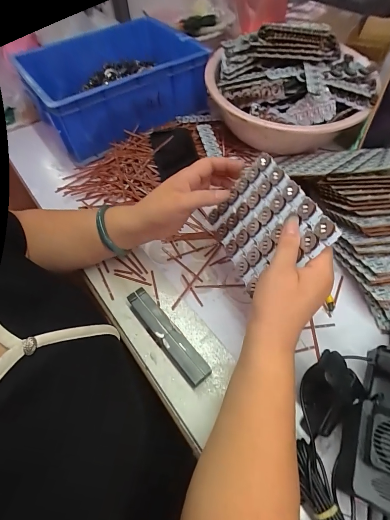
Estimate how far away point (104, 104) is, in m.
0.577
